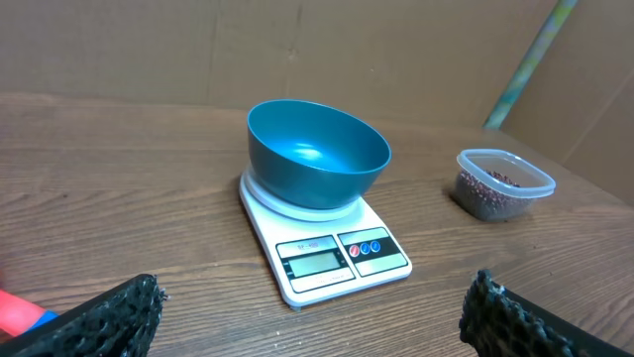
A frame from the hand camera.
Which one's nearer, the white scale or the blue bowl? Tell me briefly. Answer: It looks like the white scale is nearer.
Is the blue bowl small enough across to fit a 6 centimetres opening? Answer: no
